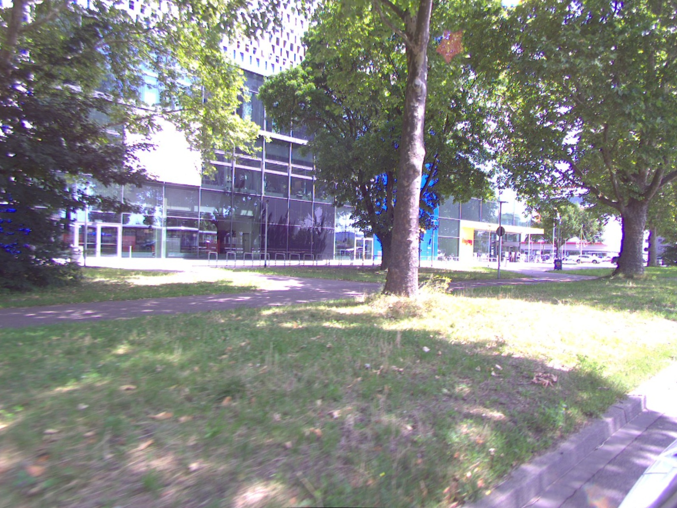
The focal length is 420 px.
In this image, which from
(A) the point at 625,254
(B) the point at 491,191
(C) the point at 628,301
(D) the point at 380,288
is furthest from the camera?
(B) the point at 491,191

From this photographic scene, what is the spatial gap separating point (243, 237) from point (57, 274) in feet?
100

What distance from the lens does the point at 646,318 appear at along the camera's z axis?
815 centimetres

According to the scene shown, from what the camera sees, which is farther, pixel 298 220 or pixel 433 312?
pixel 298 220

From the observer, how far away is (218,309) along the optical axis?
8.93 metres

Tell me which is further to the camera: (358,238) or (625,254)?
(358,238)

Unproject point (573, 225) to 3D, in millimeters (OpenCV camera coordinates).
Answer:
(40121, -4647, 72060)

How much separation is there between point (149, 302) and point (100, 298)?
199 centimetres

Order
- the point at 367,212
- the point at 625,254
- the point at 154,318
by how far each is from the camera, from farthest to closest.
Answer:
1. the point at 367,212
2. the point at 625,254
3. the point at 154,318

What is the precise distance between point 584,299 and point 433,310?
5070 millimetres

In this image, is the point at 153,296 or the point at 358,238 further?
the point at 358,238

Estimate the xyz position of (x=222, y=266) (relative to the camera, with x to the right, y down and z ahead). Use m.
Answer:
(-6.69, 0.72, 24.11)

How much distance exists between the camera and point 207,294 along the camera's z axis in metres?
13.3

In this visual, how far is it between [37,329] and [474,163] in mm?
31726

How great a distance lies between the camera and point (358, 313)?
758 cm

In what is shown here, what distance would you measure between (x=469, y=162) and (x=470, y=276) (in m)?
11.5

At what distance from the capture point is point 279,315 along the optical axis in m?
7.69

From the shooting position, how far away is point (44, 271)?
538 inches

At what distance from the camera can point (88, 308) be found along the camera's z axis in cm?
972

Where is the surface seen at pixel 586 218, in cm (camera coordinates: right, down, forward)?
(4340, -598, 7406)

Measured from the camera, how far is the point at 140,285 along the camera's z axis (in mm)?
15183

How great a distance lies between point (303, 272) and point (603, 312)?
17.1 m

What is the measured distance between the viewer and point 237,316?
7.76 metres
